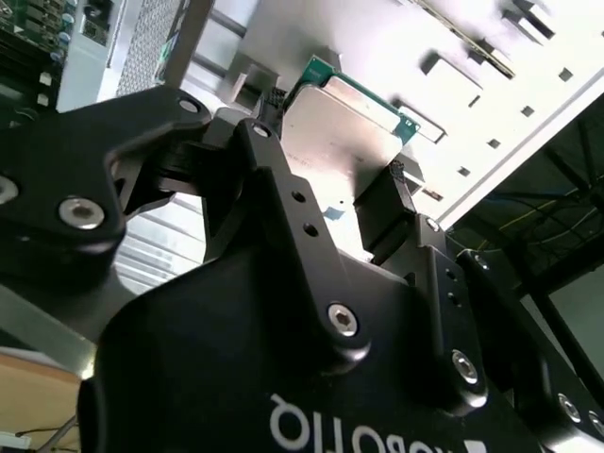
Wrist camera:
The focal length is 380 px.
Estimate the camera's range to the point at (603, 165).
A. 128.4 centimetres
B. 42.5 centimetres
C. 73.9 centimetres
A
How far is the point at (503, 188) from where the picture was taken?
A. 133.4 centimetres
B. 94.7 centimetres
A
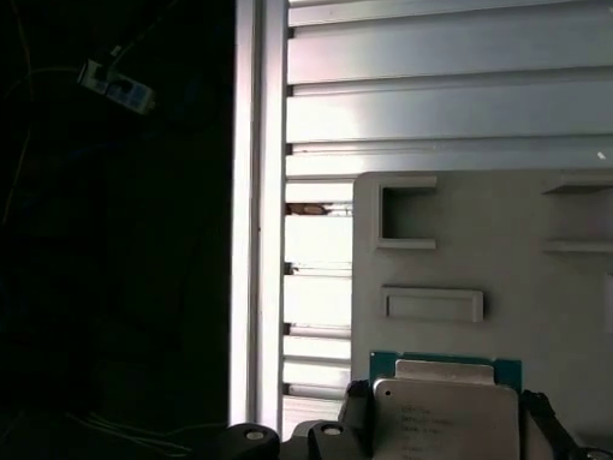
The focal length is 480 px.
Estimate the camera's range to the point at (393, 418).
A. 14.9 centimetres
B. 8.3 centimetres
A
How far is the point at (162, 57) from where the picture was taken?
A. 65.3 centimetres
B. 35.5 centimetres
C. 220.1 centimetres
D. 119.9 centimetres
D
